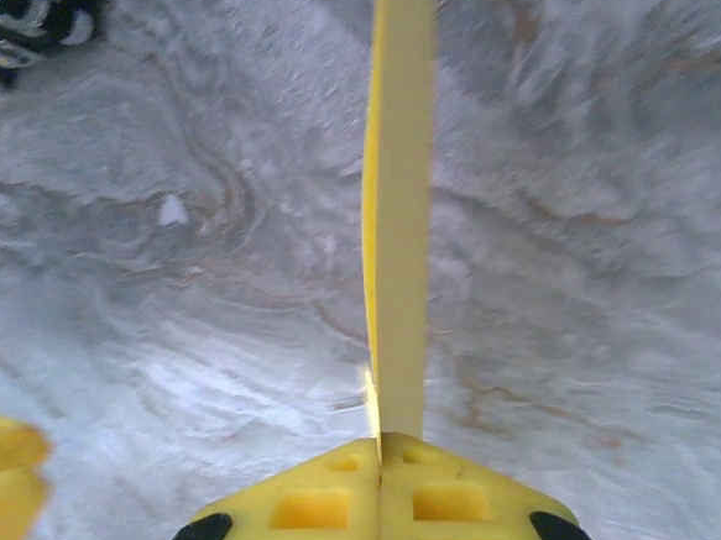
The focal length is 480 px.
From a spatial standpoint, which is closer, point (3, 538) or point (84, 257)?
point (3, 538)

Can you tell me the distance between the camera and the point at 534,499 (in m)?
0.065

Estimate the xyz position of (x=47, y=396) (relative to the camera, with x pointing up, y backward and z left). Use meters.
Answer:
(-0.085, -0.328, 0.211)

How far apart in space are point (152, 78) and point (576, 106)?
231 mm

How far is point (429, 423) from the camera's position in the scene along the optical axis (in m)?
0.201

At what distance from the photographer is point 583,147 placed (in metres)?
0.175

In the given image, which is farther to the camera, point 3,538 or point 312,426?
point 312,426

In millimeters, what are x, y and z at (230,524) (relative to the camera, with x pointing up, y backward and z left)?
(-33, -62, 17)

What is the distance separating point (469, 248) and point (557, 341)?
0.161 feet

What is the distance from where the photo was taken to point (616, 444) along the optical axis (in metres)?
0.168

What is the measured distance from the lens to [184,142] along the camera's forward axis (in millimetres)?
269

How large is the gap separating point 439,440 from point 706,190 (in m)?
0.135

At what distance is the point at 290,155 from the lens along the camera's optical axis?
0.236 metres

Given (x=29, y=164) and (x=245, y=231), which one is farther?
(x=29, y=164)

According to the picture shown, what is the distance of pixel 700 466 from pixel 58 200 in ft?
1.219

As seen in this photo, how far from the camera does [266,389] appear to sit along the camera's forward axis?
242 millimetres

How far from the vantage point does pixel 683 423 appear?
159 mm
